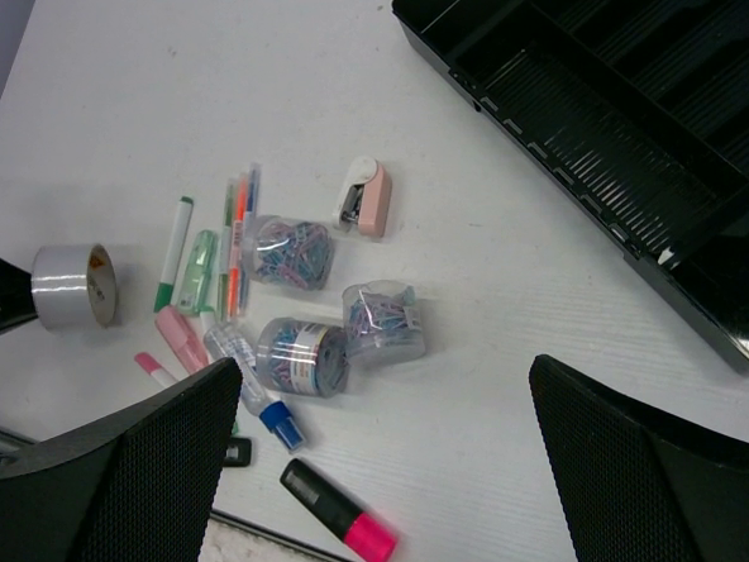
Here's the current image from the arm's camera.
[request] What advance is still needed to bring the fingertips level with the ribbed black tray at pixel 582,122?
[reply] Roughly 262 millimeters.
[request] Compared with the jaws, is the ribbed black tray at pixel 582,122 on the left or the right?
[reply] Right, no doubt.
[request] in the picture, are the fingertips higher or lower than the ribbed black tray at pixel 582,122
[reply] The fingertips are lower in the picture.
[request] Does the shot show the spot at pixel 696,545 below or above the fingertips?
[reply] The spot at pixel 696,545 appears below the fingertips in the shot.
